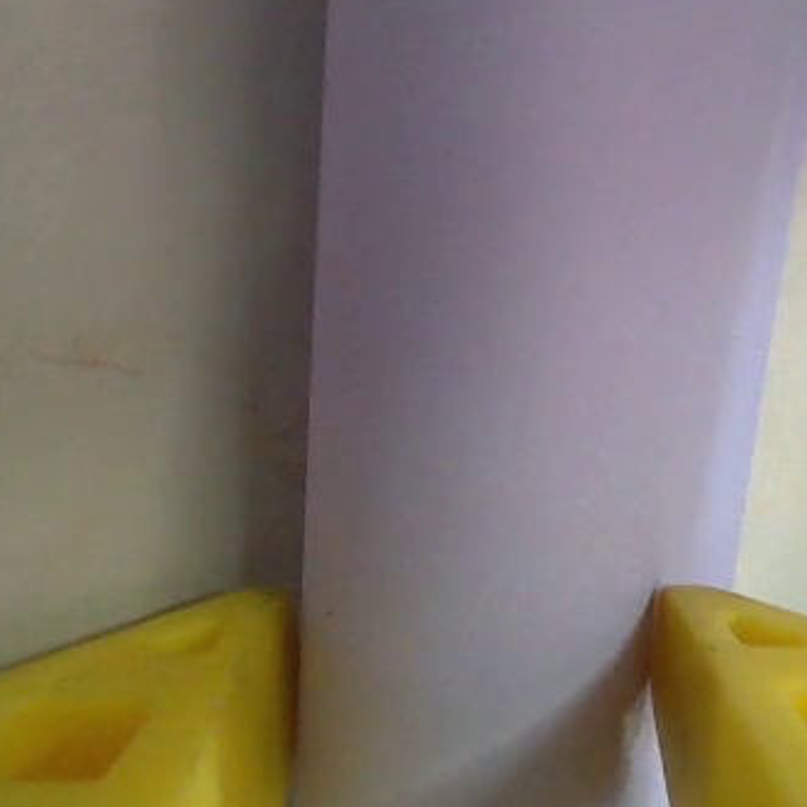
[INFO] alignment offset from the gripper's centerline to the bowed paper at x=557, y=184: right: 0.7 centimetres / up: 4.2 centimetres
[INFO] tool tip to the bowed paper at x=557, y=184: 4.5 centimetres
